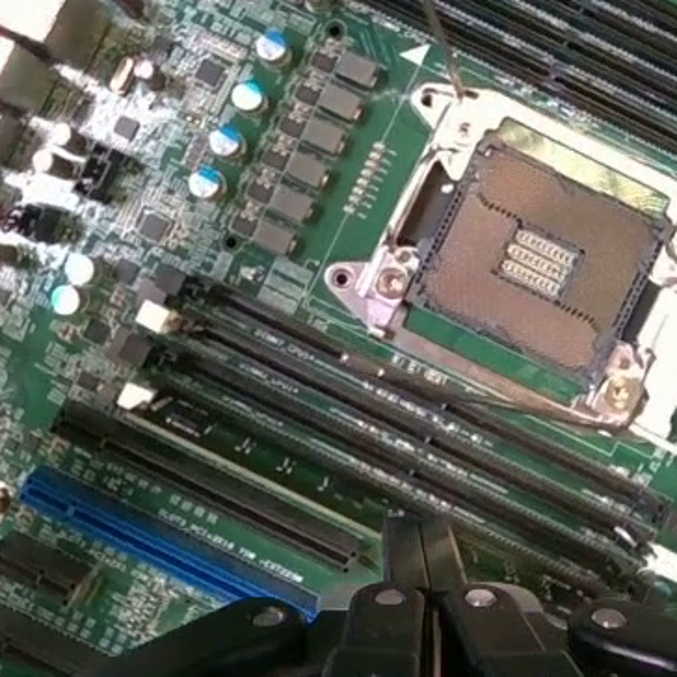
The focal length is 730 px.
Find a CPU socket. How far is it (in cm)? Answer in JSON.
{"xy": [540, 240], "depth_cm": 20.6}
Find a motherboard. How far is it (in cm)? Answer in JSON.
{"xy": [610, 305], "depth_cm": 20.5}
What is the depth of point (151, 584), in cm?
20.6
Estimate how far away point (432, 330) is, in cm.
20.6
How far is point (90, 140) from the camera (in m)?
0.207
